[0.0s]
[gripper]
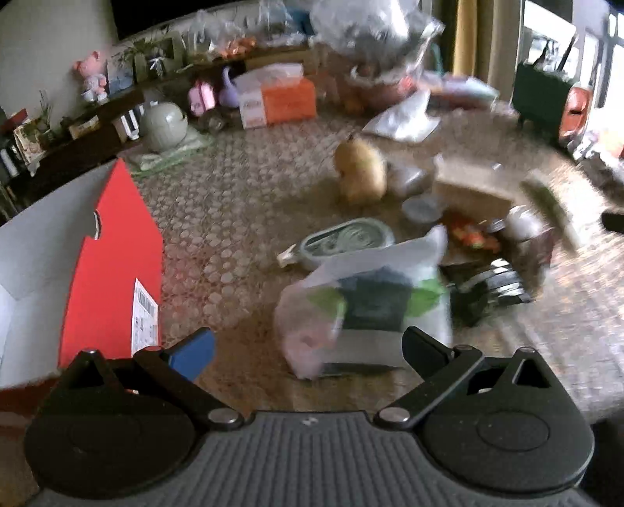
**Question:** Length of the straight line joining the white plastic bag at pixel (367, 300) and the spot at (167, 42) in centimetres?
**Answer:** 197.8 cm

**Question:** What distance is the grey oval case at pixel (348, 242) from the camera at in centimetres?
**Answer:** 24.7 cm

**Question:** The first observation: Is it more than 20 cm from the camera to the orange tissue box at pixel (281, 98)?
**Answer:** yes

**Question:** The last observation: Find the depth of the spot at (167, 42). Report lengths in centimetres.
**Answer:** 127.4 cm

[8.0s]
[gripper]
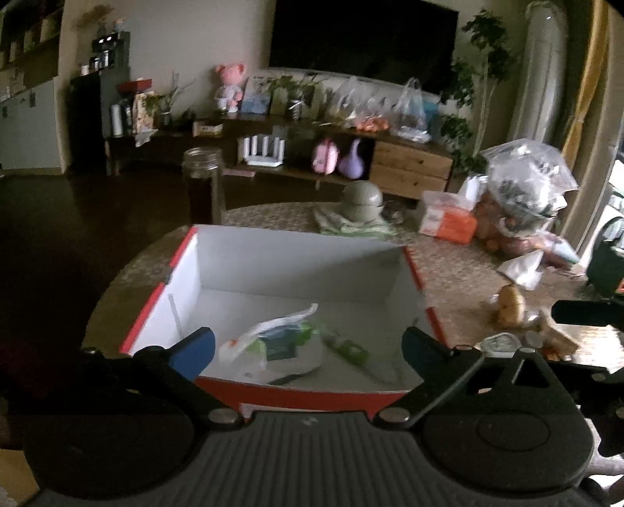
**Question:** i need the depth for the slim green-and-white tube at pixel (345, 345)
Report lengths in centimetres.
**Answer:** 33.5 cm

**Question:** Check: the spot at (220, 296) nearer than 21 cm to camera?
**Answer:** no

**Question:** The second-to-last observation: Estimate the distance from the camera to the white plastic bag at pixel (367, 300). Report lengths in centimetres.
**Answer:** 16.8 cm

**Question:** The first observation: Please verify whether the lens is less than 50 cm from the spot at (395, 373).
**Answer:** yes

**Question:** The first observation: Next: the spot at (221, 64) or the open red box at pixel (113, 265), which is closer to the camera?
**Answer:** the open red box at pixel (113, 265)

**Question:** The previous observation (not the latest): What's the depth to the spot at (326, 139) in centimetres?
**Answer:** 41.4 cm

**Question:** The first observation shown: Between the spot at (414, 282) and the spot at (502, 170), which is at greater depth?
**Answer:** the spot at (502, 170)

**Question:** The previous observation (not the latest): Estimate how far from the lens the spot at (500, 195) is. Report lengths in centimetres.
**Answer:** 22.5 cm

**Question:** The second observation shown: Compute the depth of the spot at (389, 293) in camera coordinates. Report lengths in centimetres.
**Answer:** 40.4 cm

